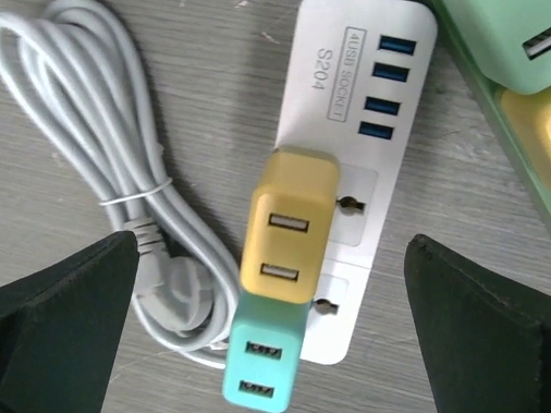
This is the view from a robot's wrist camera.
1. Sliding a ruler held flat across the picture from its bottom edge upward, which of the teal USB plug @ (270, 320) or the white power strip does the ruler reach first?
the teal USB plug
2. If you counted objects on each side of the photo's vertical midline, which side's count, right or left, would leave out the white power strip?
left
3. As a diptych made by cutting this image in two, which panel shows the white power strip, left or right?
right
